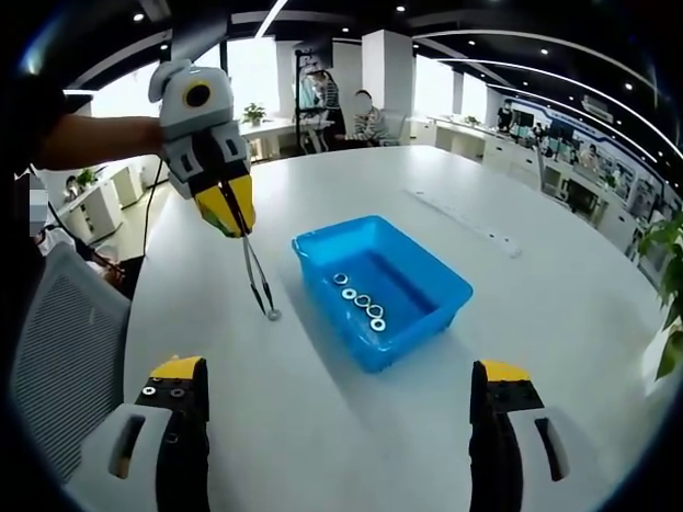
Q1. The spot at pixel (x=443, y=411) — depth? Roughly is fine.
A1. ~15 cm.

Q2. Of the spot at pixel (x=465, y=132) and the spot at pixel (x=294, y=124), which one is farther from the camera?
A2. The spot at pixel (x=465, y=132).

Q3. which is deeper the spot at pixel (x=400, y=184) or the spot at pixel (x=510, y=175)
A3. The spot at pixel (x=510, y=175).

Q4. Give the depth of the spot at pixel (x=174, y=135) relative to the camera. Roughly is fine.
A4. ~15 cm.

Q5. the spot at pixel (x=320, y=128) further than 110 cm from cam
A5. Yes.

